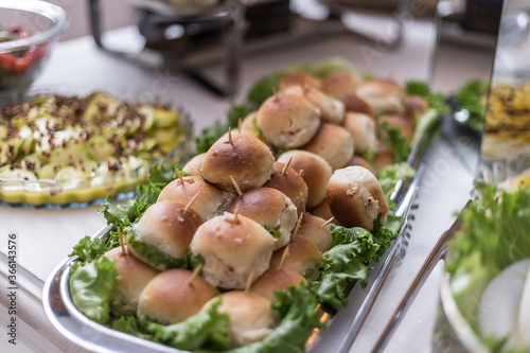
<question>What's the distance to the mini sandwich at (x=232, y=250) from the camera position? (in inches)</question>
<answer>Somewhere near 25.4 in.</answer>
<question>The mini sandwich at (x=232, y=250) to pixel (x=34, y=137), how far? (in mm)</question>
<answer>Just about 356 mm.</answer>
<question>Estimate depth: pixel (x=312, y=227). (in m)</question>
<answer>The depth is 0.749 m.</answer>
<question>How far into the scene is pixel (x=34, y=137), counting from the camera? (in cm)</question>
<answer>Looks like 91.1 cm.</answer>
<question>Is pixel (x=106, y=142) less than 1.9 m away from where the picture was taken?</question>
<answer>Yes</answer>
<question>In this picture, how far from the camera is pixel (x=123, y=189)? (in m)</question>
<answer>Close to 0.873 m.</answer>
